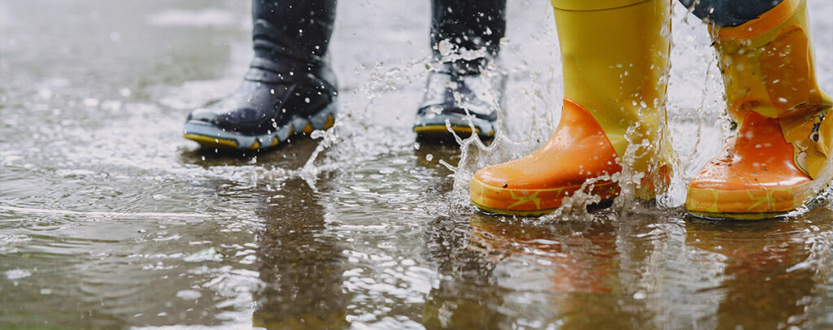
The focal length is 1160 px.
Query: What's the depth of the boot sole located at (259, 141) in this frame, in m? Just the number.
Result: 1.29
